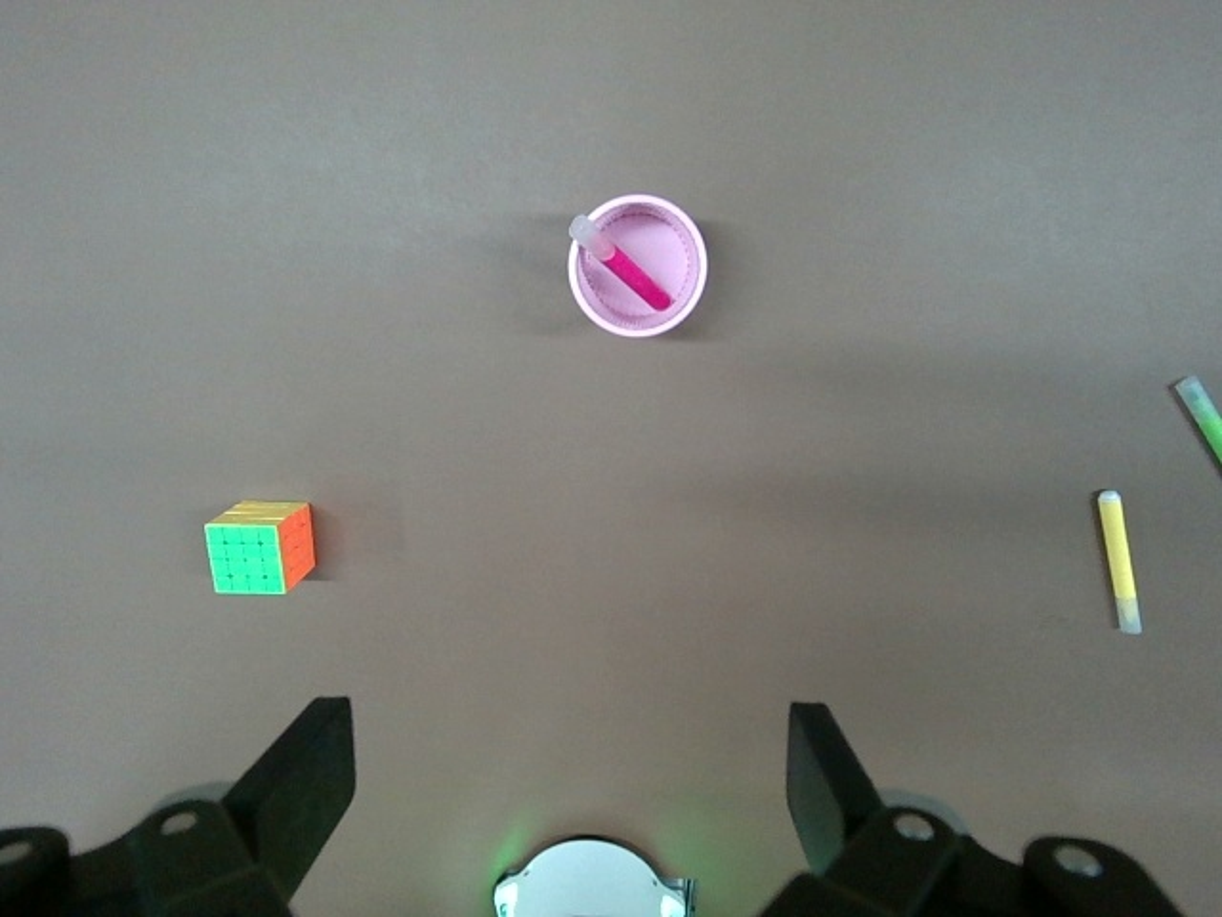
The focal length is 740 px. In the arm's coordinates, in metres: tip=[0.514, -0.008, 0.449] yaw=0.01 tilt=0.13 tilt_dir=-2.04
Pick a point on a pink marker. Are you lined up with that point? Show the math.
Pink marker: at (583, 230)
Where the gripper would land: (636, 432)
Error right in the image ≈ -0.027 m
Error up in the image ≈ 0.146 m
Image right, in the arm's axes = (cos(yaw), sin(yaw)) = (cos(0.01), sin(0.01)) = (1.000, 0.010)
Image up, in the arm's axes = (-sin(yaw), cos(yaw)) = (-0.010, 1.000)
Move = error right · image right + error up · image up = -0.027 · (1.000, 0.010) + 0.146 · (-0.010, 1.000) = (-0.028, 0.146) m
Goal = tip + move = (0.514, -0.008) + (-0.028, 0.146) = (0.486, 0.138) m
Length of the move = √((-0.028)² + 0.146²) = 0.149 m
Lined up (within 0.02 m)? 0.149 ≥ 0.02, so no
